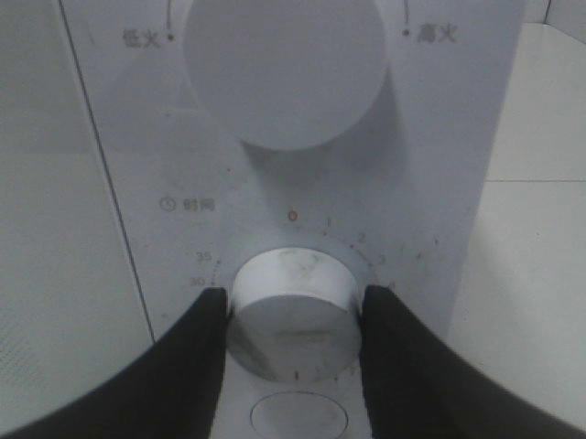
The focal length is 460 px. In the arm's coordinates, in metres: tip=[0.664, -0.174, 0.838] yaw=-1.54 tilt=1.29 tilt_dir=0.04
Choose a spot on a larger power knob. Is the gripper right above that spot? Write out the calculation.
Larger power knob: pixel (286, 69)
Spot straight below the gripper: (293, 320)
Offset right in the image ≈ -0.002 m
Offset up in the image ≈ 0.004 m
Image right, in the arm's axes = (cos(yaw), sin(yaw)) = (cos(-1.54), sin(-1.54)) = (0.031, -1.000)
Image up, in the arm's axes = (-sin(yaw), cos(yaw)) = (1.000, 0.031)
Move = offset right × image right + offset up × image up = -0.002 × (0.031, -1.000) + 0.004 × (1.000, 0.031) = (0.004, 0.002) m
Target = tip + move = (0.664, -0.174) + (0.004, 0.002) = (0.668, -0.172) m
Length of the move = √(0.004² + 0.002²) = 0.004 m
Lined up (within 0.02 m)? 0.004 < 0.02, so yes
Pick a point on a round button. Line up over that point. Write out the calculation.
Round button: pixel (298, 420)
Spot straight below the gripper: (293, 320)
Offset right in the image ≈ 0.002 m
Offset up in the image ≈ 0.009 m (as if seen from straight overhead; perspective puts the point's pixel below the landing spot)
Image right, in the arm's axes = (cos(yaw), sin(yaw)) = (cos(-1.54), sin(-1.54)) = (0.031, -1.000)
Image up, in the arm's axes = (-sin(yaw), cos(yaw)) = (1.000, 0.031)
Move = offset right × image right + offset up × image up = 0.002 × (0.031, -1.000) + 0.009 × (1.000, 0.031) = (0.009, -0.002) m
Target = tip + move = (0.664, -0.174) + (0.009, -0.002) = (0.673, -0.176) m
Length of the move = √(0.009² + (-0.002)²) = 0.009 m
Already lined up (within 0.02 m)? 0.009 < 0.02, so yes
